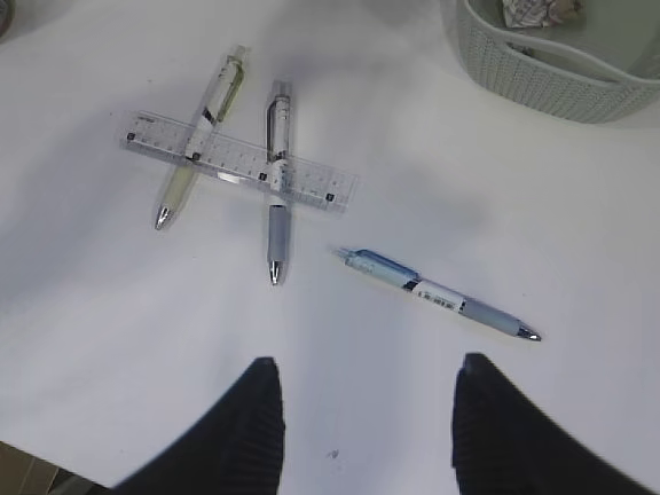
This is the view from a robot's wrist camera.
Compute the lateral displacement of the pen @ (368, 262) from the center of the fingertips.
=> right: 0.7 centimeters
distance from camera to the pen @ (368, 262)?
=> ~37.9 centimeters
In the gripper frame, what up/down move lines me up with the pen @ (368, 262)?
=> down: 8.9 centimeters
